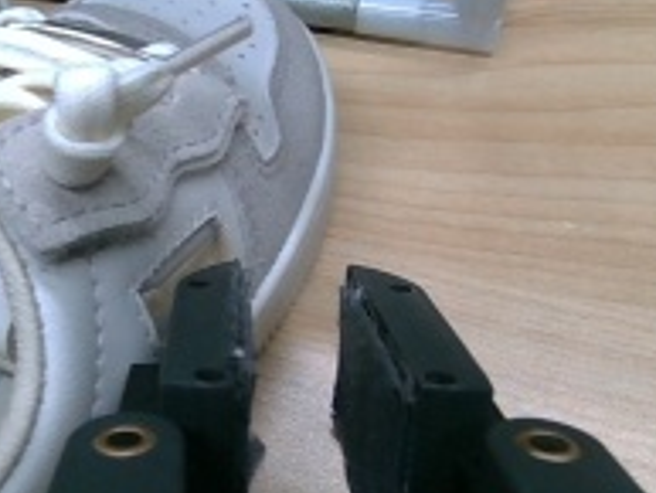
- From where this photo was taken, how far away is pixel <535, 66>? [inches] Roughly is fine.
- About 8 in.
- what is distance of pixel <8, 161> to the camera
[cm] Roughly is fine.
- About 7 cm.
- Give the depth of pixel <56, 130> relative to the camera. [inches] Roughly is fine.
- About 3 in.
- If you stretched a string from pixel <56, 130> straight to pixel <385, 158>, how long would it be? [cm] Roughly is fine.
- About 11 cm.
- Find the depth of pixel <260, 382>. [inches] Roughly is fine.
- About 5 in.
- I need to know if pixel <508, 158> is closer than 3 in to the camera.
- No.
